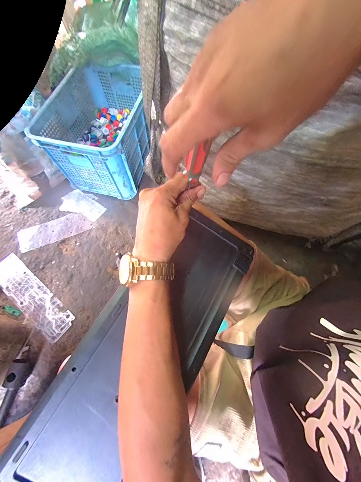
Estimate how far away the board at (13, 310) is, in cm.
71.6
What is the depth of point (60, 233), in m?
0.834
